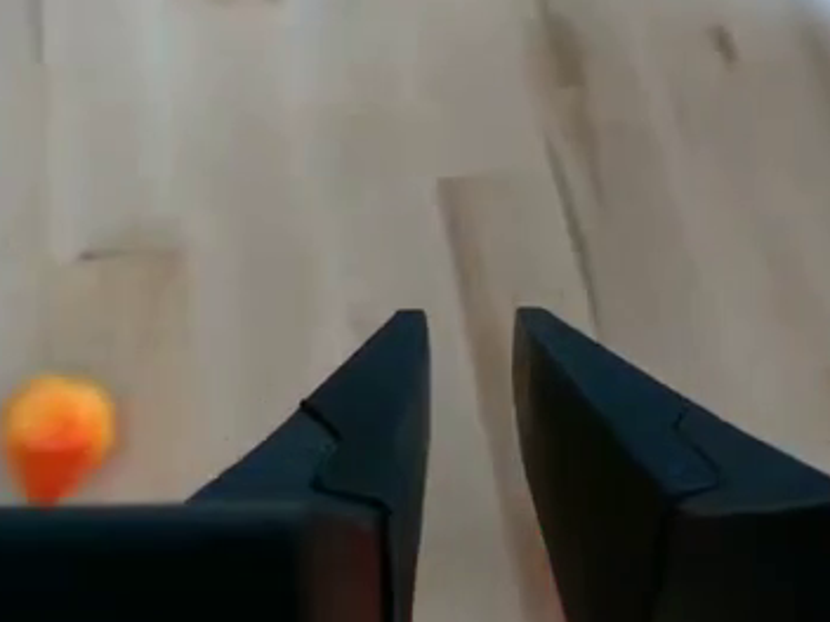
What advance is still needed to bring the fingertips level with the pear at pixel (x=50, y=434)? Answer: 7.6 cm
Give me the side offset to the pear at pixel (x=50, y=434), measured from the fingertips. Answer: 10.8 cm to the left
